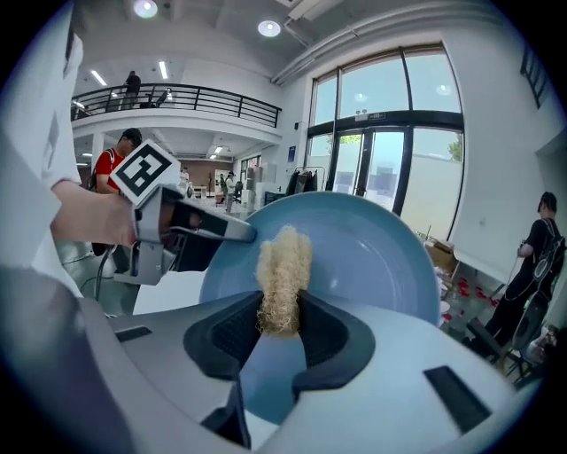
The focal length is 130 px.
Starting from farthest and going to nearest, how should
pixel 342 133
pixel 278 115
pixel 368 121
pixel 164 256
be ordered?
pixel 278 115, pixel 342 133, pixel 368 121, pixel 164 256

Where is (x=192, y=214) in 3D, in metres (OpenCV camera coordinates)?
(-0.099, -0.012, 0.135)

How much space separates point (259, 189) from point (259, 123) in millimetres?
2065

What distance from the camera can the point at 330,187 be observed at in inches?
117.69

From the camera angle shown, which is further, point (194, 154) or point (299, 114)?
point (194, 154)

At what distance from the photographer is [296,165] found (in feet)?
11.368

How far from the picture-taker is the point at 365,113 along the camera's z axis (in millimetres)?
1975

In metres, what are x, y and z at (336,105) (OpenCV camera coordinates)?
(1.330, -2.849, 2.451)

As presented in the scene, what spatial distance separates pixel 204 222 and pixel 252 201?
15.874 feet

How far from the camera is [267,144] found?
4.425 m

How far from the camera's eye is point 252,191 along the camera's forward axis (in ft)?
15.617

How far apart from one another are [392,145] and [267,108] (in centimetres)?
383.5

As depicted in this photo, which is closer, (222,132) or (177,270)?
(177,270)

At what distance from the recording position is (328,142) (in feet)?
9.468

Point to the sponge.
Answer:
(283, 266)

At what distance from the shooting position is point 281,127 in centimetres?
381.6

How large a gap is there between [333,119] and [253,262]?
3.812 m

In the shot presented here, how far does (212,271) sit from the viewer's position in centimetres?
16.6
